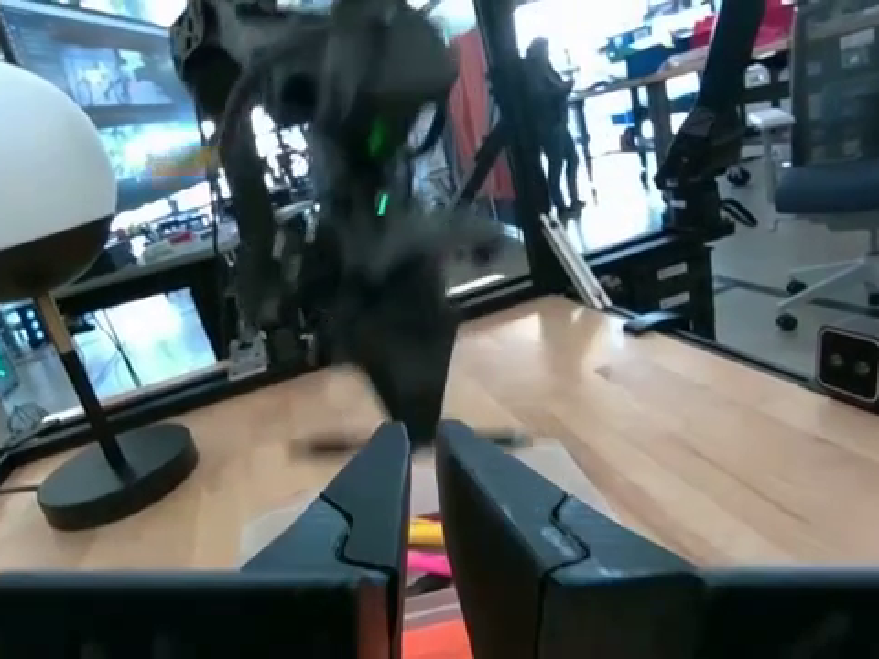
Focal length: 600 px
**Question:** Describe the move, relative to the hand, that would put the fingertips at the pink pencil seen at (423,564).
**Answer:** 2.6 centimeters to the right, 19.0 centimeters down, 18.5 centimeters forward

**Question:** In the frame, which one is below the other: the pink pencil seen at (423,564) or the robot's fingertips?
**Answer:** the pink pencil seen at (423,564)

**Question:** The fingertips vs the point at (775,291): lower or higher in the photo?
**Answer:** lower

